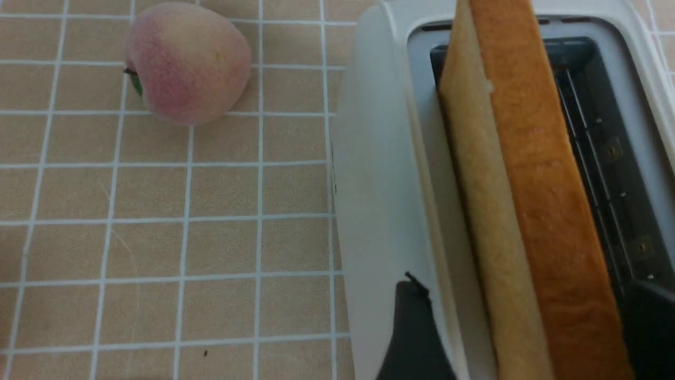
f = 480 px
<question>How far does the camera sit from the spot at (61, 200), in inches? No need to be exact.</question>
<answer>12</answer>
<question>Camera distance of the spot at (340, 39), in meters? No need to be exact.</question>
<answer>0.38</answer>
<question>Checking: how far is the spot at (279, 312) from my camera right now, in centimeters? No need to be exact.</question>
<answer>30</answer>
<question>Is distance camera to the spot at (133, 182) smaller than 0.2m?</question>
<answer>No</answer>
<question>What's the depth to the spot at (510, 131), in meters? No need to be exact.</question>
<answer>0.11</answer>
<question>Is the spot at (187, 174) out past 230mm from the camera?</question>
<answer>Yes</answer>
